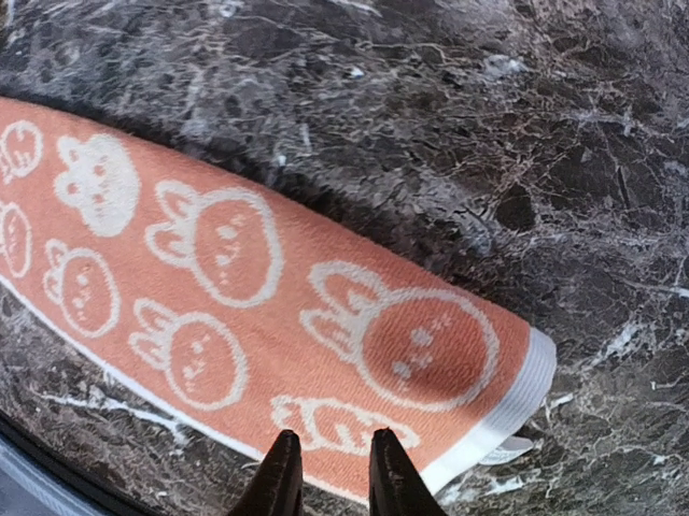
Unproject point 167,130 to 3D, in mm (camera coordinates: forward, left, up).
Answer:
(147, 75, 57)

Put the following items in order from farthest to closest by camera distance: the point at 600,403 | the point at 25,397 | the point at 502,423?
1. the point at 25,397
2. the point at 600,403
3. the point at 502,423

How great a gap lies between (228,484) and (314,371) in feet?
0.36

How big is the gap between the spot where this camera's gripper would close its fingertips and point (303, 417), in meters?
0.06

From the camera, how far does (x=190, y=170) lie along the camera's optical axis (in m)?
0.14

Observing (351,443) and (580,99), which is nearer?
(580,99)

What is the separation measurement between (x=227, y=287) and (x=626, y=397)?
0.19 meters

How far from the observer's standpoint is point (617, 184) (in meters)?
0.11

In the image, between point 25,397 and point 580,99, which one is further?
point 25,397

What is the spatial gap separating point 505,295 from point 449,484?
0.10 meters

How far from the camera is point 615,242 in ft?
0.39

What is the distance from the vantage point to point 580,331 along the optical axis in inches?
5.01

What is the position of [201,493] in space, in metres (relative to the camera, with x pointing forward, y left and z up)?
(0.189, 0.083, -0.148)

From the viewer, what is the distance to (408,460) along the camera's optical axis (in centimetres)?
7.4

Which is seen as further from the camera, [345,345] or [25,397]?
[25,397]

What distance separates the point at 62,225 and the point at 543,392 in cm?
23.2

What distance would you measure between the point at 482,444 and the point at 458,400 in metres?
0.02

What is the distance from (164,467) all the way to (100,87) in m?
0.23

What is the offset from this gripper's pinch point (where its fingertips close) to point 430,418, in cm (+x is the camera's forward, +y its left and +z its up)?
(3.0, -3.5, -0.7)

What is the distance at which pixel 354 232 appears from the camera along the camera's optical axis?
0.14 meters

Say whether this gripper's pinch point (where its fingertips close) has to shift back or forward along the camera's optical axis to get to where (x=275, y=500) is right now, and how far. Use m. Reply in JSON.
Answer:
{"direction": "back", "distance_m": 0.032}

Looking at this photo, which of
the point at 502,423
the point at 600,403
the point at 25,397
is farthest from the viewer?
the point at 25,397

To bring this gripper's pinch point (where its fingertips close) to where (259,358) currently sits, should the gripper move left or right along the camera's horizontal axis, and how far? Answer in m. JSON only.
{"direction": "left", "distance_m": 0.031}

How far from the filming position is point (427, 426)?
0.12 meters

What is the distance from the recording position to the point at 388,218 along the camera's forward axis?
13.5cm

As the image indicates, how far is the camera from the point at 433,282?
0.12m

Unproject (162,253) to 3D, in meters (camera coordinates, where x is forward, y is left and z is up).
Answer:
(0.149, 0.075, 0.002)
